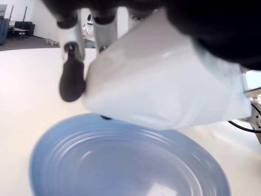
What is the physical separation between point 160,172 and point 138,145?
0.137 ft

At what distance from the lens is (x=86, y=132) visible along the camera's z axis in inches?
6.68

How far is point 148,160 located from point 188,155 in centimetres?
4.4

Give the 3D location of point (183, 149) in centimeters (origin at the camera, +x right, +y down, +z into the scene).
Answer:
(5.9, 5.6, 17.5)

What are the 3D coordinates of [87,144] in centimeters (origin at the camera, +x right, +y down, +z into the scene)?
(-4.1, 4.5, 15.9)

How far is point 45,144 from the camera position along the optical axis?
130mm

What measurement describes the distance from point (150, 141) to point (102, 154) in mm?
60

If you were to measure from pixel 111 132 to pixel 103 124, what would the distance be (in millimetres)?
12

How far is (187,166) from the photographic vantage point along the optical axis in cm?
15.9

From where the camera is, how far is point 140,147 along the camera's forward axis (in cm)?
17.8

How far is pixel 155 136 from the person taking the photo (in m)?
0.195

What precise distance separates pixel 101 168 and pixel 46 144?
0.175 feet

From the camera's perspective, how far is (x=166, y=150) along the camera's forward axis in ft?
0.583

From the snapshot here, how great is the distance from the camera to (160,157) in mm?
170

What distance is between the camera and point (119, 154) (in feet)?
0.533

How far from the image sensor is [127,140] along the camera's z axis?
0.598 feet

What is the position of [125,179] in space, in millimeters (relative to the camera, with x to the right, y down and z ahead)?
(-4, 71, 136)

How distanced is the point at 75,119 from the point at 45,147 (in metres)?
0.049
